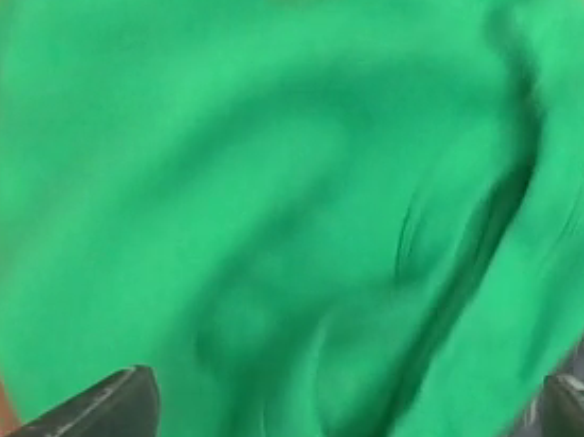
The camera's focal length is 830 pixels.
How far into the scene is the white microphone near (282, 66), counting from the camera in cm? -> not in the image
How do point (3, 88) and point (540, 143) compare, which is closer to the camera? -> point (3, 88)
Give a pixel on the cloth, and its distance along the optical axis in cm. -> (294, 185), 28.2 centimeters
